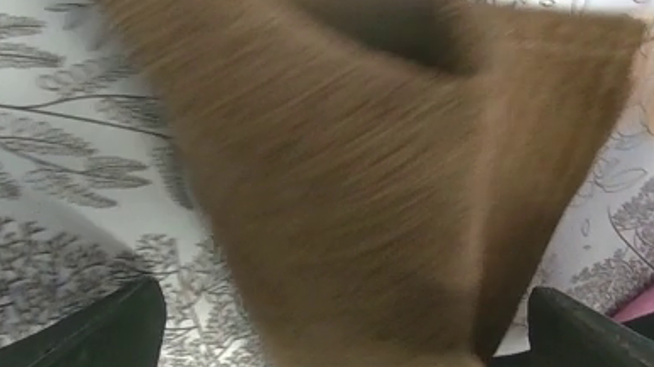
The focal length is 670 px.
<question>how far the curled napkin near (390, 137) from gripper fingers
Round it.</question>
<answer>5 cm</answer>
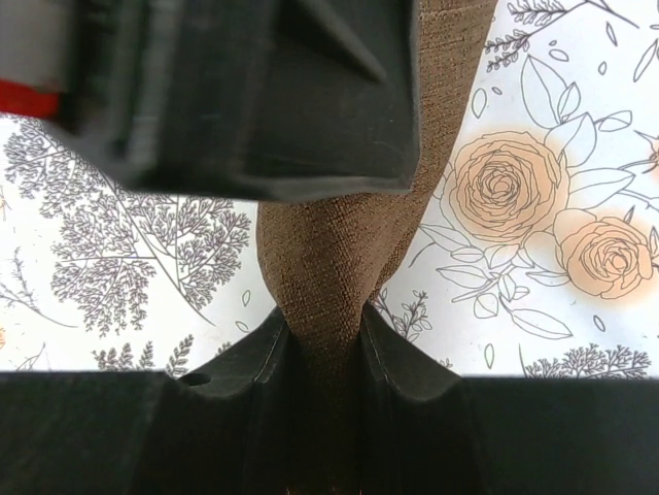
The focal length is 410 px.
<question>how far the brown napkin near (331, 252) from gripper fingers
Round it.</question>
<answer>5 cm</answer>
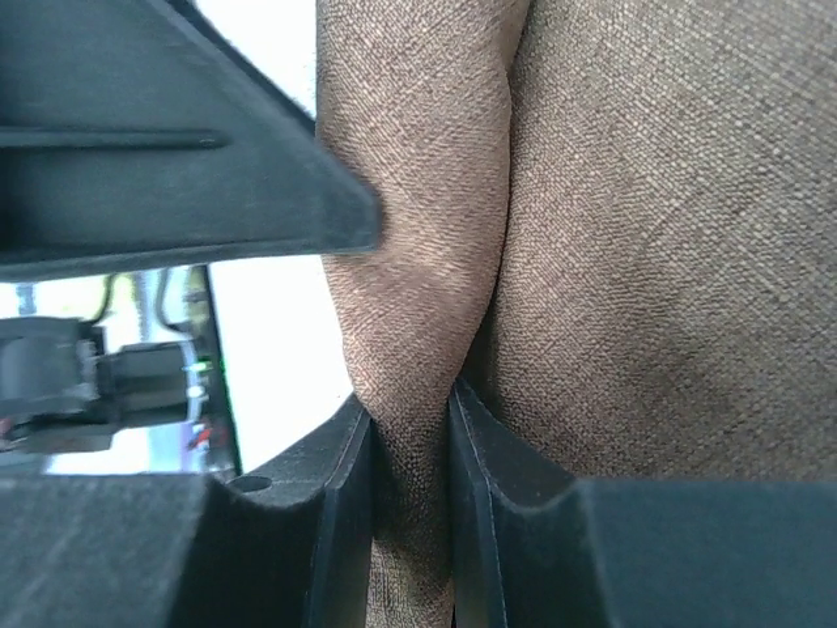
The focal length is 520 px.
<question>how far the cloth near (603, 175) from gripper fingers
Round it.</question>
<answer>8 cm</answer>
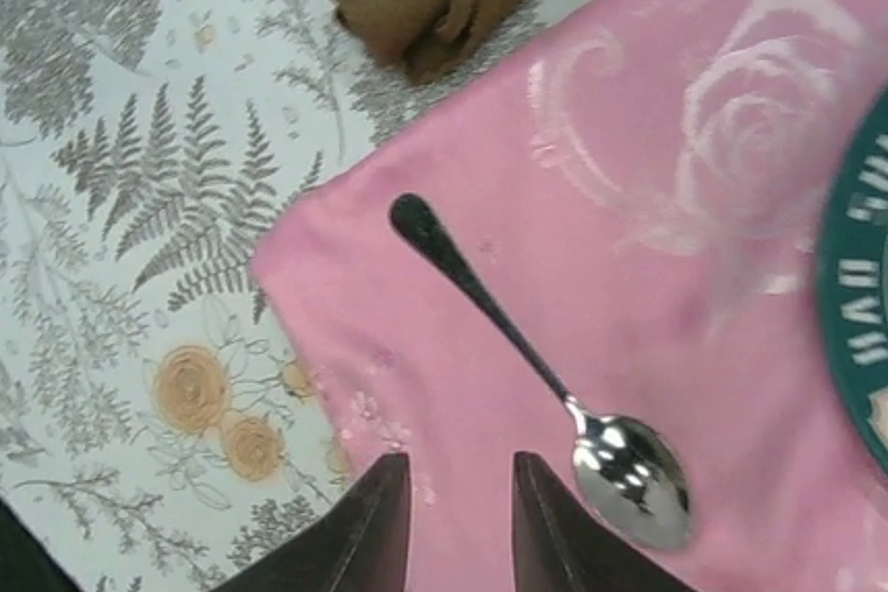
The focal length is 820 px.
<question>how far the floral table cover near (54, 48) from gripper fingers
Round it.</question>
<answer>36 cm</answer>
